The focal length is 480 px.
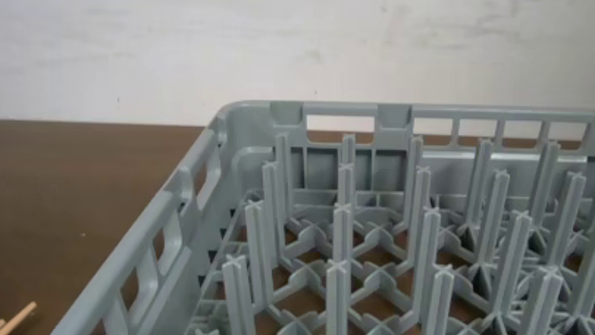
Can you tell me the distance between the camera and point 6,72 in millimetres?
670

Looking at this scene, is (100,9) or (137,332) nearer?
(137,332)

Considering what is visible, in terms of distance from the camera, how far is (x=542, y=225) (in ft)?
1.290

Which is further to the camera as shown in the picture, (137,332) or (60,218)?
(60,218)

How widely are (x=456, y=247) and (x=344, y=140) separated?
12.9 centimetres

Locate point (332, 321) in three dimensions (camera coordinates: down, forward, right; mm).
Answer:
(87, 265, 21)

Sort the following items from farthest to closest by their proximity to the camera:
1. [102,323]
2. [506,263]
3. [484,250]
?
[484,250]
[506,263]
[102,323]

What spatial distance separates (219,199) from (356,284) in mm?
128

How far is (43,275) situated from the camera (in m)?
0.393

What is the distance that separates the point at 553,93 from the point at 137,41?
1.712 ft

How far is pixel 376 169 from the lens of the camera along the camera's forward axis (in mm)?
440

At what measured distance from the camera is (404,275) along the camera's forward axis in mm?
350

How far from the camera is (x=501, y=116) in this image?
0.403 m

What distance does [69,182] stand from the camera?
0.531 metres

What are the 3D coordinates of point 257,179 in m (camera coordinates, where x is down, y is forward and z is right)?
(0.012, 0.454, -0.036)

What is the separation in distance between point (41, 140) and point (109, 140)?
8.7cm

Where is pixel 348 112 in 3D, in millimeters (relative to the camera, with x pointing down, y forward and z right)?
(-48, 420, 46)

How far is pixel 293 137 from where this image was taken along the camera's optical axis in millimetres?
439

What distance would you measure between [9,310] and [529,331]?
35.2cm

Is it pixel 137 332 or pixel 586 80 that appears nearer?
pixel 137 332

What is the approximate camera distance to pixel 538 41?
54.2 cm

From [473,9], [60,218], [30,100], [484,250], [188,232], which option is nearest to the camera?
[188,232]

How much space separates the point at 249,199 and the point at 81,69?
35.1 centimetres
